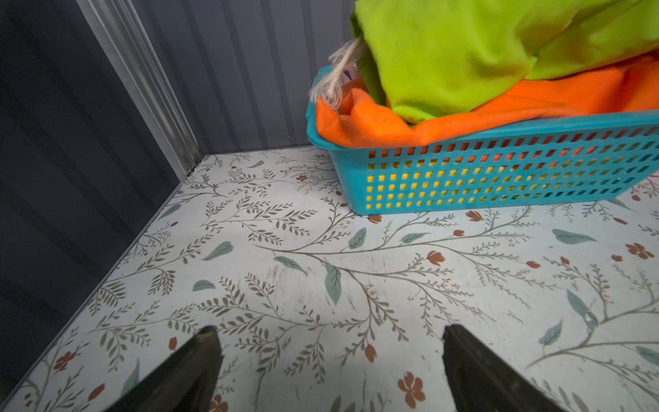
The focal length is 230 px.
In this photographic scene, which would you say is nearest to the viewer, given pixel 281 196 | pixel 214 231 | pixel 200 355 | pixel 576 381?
pixel 200 355

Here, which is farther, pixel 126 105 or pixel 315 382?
pixel 126 105

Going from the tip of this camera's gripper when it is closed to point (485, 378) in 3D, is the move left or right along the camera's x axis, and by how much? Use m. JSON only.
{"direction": "right", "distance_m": 0.046}

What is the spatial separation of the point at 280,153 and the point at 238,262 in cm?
20.9

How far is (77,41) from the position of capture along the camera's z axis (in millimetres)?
290

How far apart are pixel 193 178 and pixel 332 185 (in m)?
0.228

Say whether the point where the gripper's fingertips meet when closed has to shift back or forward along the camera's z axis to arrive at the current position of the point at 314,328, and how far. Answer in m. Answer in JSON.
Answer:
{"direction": "forward", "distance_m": 0.089}

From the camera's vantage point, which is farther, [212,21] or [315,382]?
[212,21]

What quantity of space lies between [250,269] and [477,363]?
0.203 metres

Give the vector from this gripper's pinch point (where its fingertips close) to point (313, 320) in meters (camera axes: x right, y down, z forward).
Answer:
(-0.013, 0.038, 0.094)

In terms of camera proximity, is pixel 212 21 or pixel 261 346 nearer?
pixel 261 346

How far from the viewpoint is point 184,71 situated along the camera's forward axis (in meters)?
0.383

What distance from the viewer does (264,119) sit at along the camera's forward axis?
0.424m

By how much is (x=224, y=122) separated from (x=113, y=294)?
0.998ft

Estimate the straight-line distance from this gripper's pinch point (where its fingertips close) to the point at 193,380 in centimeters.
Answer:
5.0

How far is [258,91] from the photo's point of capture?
0.398 meters

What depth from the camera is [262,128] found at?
1.426 feet

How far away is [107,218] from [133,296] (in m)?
0.163

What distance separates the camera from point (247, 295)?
211 mm

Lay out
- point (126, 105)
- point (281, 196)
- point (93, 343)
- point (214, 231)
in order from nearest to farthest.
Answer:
point (93, 343) < point (214, 231) < point (281, 196) < point (126, 105)

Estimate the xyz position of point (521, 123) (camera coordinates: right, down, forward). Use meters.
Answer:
(0.153, -0.061, 0.184)

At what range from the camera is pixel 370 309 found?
19.0 centimetres

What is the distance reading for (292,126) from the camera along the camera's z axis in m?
0.429

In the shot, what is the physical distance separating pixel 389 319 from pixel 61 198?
0.382 m

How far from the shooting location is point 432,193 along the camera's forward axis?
0.786 feet

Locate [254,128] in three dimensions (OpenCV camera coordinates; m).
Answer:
(-0.141, -0.134, 0.435)

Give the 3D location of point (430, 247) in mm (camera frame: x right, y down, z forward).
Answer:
(99, 39, 226)
